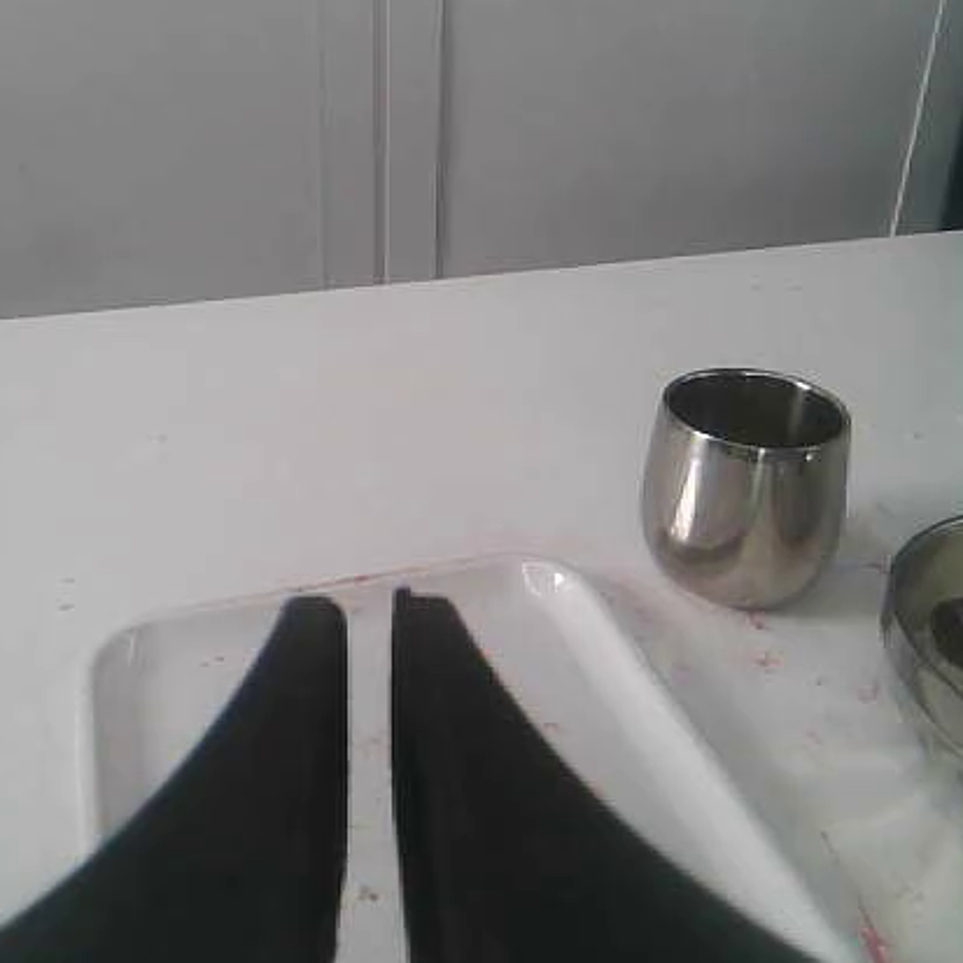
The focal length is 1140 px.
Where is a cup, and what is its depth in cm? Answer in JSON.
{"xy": [744, 469], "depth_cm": 45.1}
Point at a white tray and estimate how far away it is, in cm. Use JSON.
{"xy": [558, 647], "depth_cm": 46.0}
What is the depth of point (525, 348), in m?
0.73
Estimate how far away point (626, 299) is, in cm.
79.8
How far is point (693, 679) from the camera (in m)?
0.45
